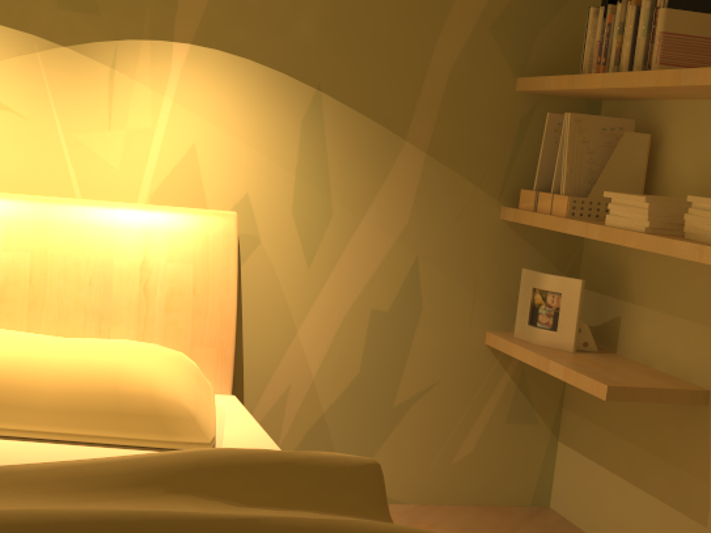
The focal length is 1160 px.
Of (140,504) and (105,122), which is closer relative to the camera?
(140,504)

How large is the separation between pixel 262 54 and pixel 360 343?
0.93 meters

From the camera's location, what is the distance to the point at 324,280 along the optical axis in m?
3.55

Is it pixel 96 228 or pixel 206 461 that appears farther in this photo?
pixel 96 228

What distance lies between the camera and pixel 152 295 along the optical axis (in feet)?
10.6

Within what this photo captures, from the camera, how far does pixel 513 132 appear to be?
3.67 metres

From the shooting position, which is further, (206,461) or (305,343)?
(305,343)

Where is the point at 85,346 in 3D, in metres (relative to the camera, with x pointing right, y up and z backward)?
(-0.67, -0.20, -2.85)

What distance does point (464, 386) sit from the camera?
374 centimetres

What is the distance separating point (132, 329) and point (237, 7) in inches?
38.6

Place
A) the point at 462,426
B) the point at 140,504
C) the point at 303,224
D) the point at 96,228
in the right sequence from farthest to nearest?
the point at 462,426 → the point at 303,224 → the point at 96,228 → the point at 140,504

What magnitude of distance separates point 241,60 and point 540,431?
5.06 ft

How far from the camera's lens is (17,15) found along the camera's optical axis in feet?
10.4

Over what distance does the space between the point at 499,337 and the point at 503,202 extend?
424 millimetres

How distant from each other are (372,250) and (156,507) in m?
1.60

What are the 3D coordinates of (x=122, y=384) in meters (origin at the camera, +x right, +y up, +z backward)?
(-0.55, -0.28, -2.69)

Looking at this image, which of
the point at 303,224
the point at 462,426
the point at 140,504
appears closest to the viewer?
the point at 140,504

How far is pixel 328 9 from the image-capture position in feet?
11.3

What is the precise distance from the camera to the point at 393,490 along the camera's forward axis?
3711mm

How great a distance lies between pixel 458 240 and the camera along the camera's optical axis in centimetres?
367

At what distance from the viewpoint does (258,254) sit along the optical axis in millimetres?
3474

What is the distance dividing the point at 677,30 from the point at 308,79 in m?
1.05

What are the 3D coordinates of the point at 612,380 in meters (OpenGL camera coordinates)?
(0.67, -0.30, -3.11)
